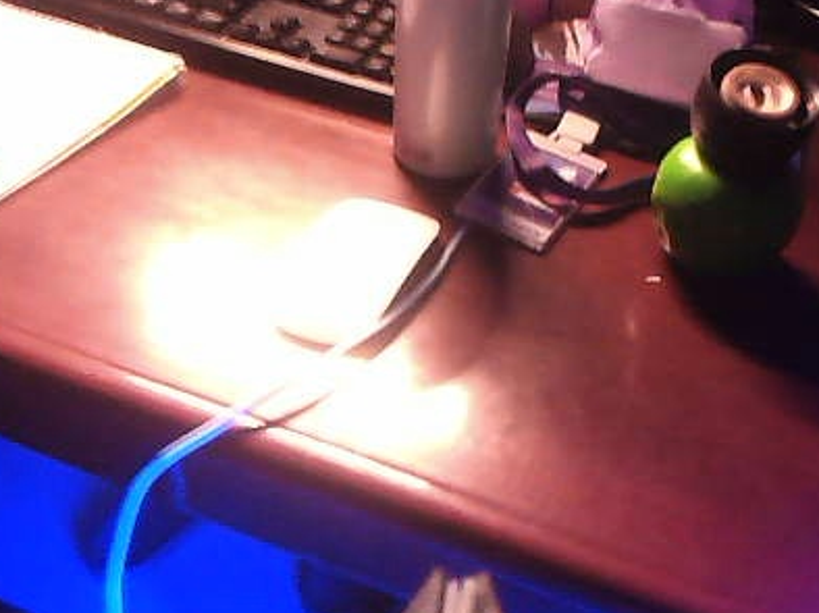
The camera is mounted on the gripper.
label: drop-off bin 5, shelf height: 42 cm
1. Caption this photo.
A bright glare lights part of a desk holding a keyboard, a cable and a round object with a black top.
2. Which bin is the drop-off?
bin 5
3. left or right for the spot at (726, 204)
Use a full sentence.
To center on the spot at (726, 204), the arm must translate right.
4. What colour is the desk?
reddish brown
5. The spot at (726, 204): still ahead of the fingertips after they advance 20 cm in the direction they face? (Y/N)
Y
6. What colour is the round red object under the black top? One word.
Green
